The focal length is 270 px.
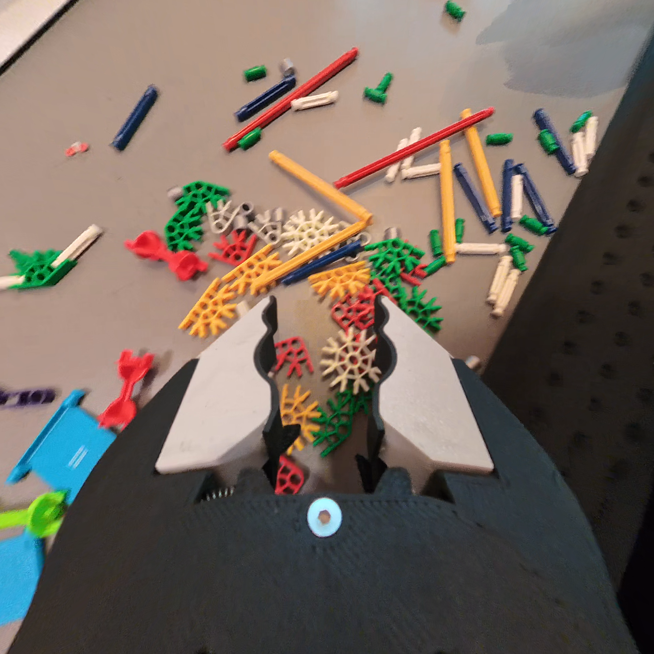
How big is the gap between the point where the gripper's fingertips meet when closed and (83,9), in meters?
0.308

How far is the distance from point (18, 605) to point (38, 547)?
27 millimetres

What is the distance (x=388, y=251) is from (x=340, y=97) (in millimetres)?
134

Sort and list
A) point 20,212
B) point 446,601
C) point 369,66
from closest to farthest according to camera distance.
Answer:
point 446,601 → point 20,212 → point 369,66

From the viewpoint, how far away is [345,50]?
0.708 feet

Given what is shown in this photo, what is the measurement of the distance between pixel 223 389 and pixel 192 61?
10.47 inches

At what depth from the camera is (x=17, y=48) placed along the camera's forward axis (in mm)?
201

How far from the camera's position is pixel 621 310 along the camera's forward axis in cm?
16.0

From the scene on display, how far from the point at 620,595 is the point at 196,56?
42.5 cm

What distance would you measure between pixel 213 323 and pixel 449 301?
0.150 metres

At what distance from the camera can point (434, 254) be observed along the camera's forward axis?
182 millimetres

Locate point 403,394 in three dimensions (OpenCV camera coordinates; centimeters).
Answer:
(2.2, 1.9, 7.8)

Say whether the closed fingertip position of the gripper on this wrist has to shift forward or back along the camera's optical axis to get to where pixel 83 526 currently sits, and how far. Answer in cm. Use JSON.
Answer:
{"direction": "back", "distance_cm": 10.0}

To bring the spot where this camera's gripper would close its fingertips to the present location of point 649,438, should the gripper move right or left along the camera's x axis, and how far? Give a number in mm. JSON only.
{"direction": "right", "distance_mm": 172}

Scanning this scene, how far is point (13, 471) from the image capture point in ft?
0.484

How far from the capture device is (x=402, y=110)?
20.7 cm

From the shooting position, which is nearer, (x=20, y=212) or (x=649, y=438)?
(x=649, y=438)

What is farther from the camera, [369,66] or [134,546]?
[369,66]

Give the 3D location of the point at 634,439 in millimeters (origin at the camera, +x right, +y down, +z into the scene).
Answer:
(164, 60, 146)

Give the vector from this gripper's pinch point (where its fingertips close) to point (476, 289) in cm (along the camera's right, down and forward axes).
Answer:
(9.9, -0.9, 3.0)

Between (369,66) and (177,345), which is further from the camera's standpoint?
(369,66)

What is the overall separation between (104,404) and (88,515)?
0.453ft

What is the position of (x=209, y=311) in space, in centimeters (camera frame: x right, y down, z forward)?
(-7.2, -1.0, 16.8)

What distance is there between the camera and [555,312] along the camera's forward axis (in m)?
0.161

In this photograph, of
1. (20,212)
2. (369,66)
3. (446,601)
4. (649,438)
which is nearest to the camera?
(446,601)

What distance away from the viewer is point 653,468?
0.472ft

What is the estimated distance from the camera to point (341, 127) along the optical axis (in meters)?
0.203
